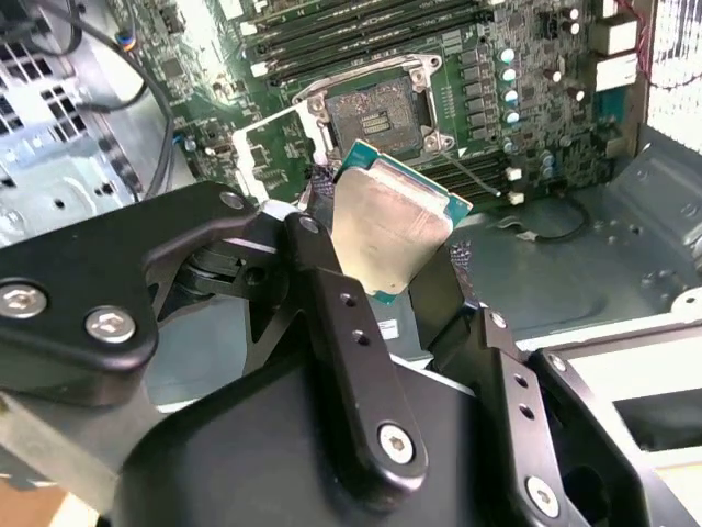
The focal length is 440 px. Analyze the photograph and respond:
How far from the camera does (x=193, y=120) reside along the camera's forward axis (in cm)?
30.8

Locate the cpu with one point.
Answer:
[386, 228]

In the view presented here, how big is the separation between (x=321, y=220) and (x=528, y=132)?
0.240m

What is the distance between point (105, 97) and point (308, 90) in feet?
0.494

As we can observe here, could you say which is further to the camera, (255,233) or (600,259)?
(600,259)

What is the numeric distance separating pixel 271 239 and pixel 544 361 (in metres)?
0.075

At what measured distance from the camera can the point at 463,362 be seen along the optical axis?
11.0 cm

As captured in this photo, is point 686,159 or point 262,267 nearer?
point 262,267

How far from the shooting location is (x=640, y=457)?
0.089 m

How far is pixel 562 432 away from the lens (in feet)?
0.326

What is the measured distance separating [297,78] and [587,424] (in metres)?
0.265

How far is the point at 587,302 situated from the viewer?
23.9cm

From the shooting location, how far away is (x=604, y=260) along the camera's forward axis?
0.858 feet

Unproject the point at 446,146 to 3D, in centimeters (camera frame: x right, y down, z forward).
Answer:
(7.0, -8.2, 31.3)

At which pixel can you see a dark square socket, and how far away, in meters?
(377,116), 0.301 meters

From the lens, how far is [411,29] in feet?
0.891

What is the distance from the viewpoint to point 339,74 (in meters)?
0.287

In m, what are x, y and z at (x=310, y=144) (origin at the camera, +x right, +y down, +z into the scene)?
(-0.028, -0.085, 0.316)

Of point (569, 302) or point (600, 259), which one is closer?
point (569, 302)
